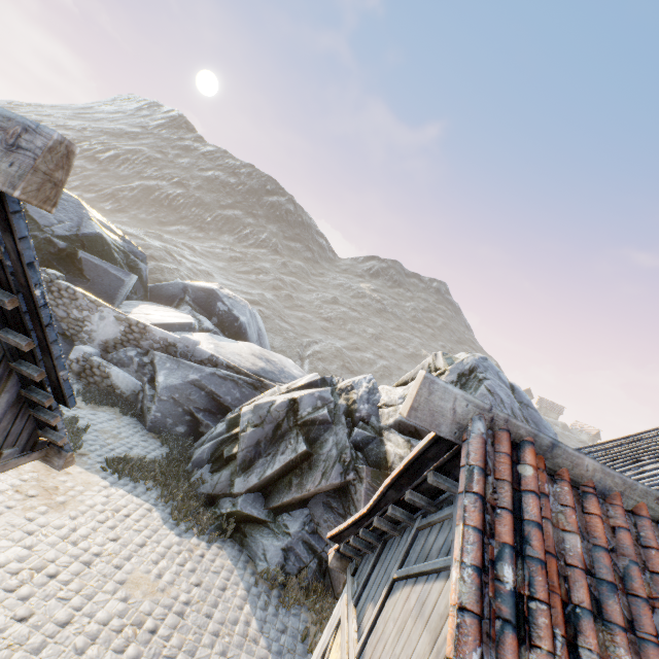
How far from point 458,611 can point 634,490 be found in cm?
170

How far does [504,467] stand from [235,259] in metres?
70.9

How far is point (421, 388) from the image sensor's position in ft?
7.86

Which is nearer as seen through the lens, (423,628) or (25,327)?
(423,628)

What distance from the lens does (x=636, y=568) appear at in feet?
6.51

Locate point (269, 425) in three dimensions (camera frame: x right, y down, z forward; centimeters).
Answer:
(-185, 295, 1011)

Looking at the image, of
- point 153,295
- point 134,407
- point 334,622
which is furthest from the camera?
point 153,295

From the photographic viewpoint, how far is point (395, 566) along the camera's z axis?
3.27 metres

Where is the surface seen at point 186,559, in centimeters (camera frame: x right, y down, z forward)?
(-317, 512, 732)

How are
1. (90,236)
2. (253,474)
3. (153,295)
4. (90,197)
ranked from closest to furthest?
(253,474) < (90,236) < (153,295) < (90,197)

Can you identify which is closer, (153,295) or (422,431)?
(422,431)

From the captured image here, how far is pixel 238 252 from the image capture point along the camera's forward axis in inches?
2844

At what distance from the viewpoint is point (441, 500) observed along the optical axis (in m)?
3.02

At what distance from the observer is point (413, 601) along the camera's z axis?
9.10ft

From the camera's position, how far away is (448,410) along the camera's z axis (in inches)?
93.6

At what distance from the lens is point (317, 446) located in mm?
9672

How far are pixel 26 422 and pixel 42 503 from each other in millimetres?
5188

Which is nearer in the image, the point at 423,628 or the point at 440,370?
the point at 423,628

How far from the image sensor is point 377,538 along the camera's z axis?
12.9 ft

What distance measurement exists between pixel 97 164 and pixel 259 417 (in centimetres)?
9224

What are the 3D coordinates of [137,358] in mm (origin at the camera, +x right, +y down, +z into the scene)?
(-7709, 1178, 13227)

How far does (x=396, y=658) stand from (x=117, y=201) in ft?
288

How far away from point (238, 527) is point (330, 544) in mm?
2487
